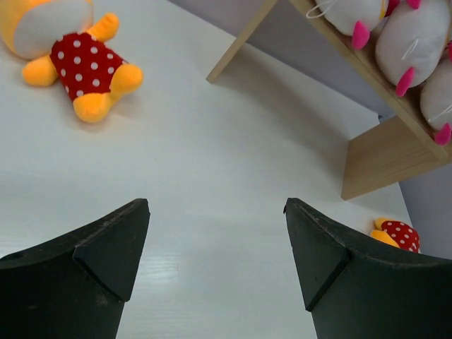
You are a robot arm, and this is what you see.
Prompt: Would you need to slide right to line up with the white-faced stuffed toy @ [354, 18]?
Response: Yes.

Prompt: What distance along the pointing axis separates the jaws from the white-faced stuffed toy @ [354, 18]? Tell me briefly.
Response: 29.1 cm from the fingertips.

